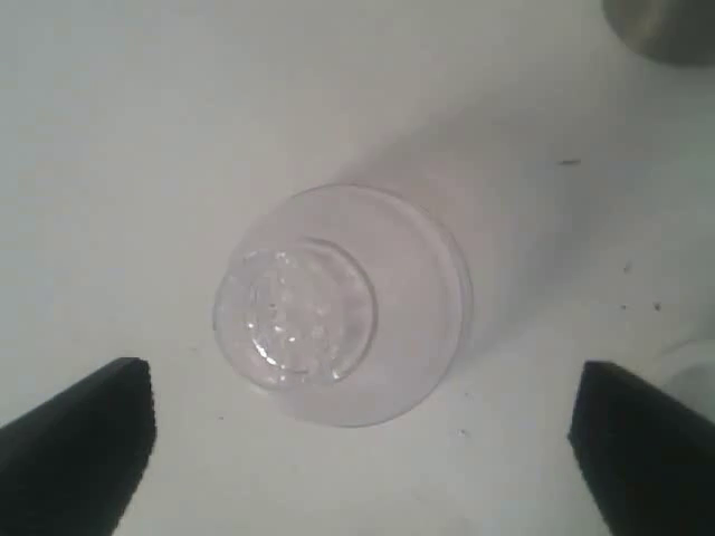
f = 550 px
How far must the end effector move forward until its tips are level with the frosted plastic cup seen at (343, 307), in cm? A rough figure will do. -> 9
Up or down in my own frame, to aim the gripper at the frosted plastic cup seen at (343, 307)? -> down
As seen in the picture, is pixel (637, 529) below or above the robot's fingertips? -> below
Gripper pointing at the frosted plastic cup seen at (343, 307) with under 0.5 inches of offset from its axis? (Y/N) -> N
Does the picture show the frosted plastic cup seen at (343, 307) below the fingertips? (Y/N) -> N
